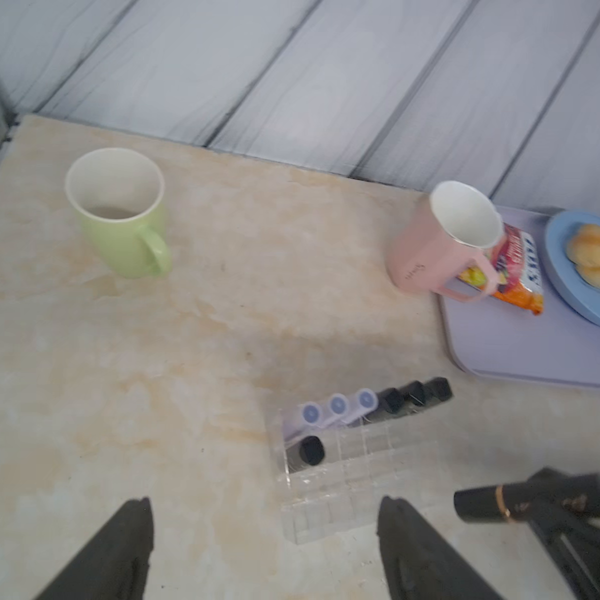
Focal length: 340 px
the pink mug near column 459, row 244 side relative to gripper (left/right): right
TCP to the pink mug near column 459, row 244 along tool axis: 26.2 centimetres
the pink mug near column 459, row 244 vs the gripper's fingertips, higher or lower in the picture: higher
